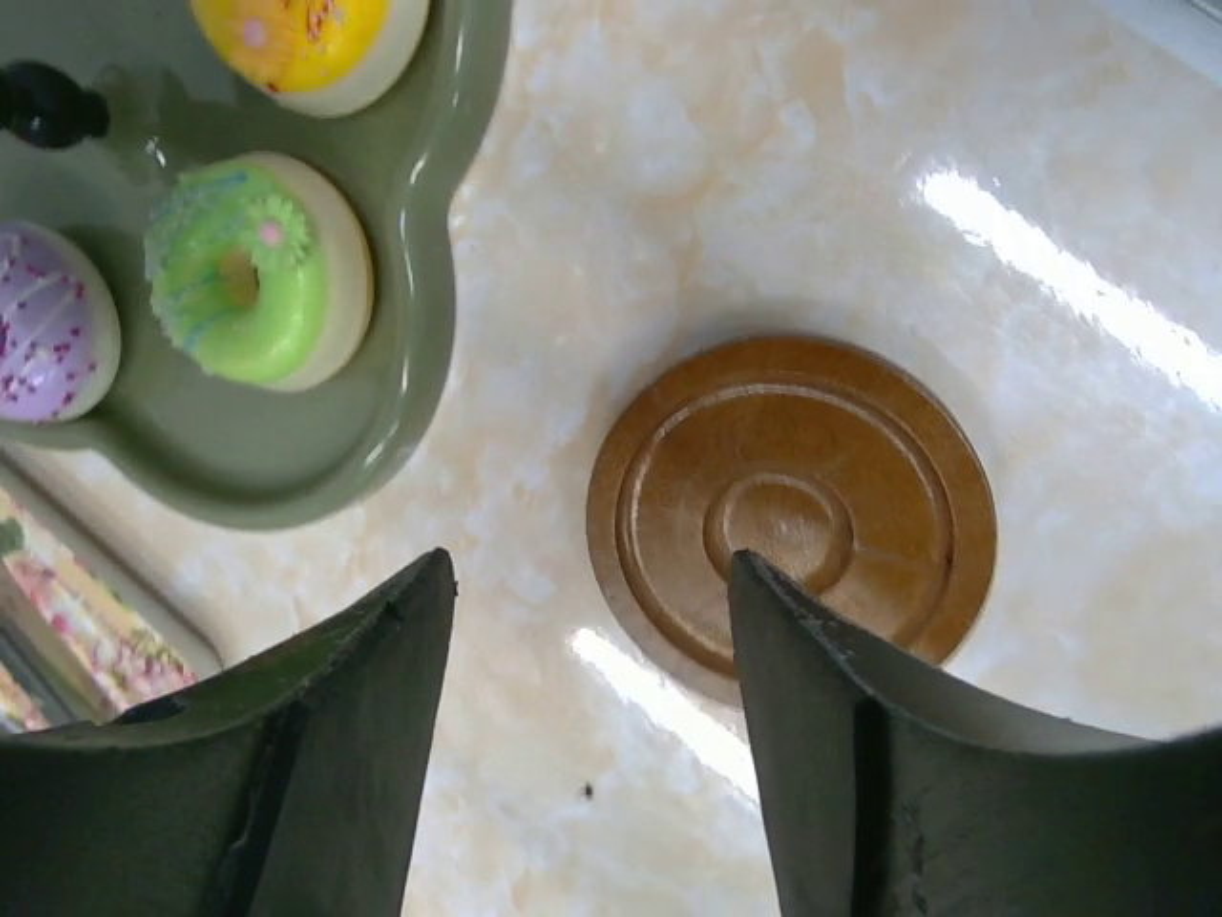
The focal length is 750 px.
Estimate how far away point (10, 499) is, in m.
0.312
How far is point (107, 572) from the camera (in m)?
0.296
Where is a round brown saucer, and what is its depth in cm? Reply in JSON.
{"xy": [799, 449], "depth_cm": 20.0}
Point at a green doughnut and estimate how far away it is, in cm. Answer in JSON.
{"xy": [235, 266], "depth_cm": 21.4}
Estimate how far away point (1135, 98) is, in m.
0.165
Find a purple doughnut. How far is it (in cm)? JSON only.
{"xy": [58, 306], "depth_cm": 24.3}
